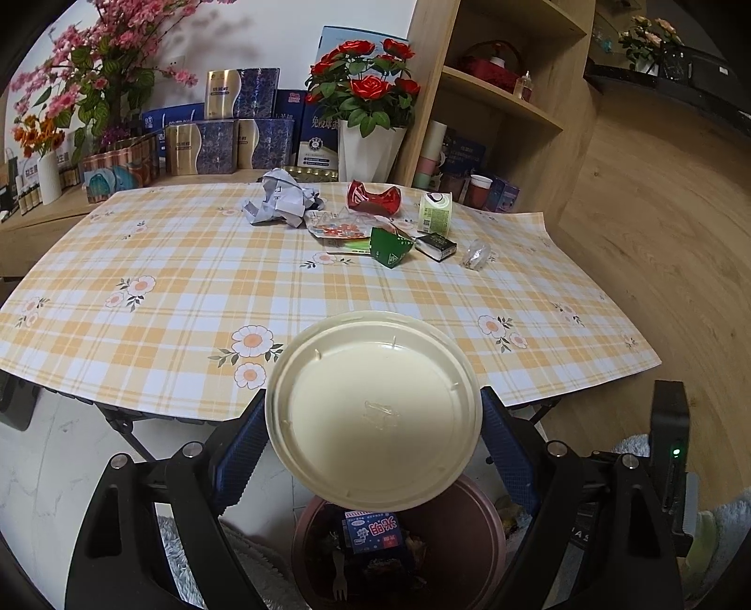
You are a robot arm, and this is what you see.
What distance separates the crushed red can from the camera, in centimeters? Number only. 50
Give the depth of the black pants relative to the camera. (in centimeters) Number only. Black pants not found.
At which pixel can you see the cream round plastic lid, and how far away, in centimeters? x=373, y=411, 12 cm
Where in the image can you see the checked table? x=188, y=301
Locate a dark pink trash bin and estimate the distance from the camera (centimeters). x=474, y=526, 30 cm
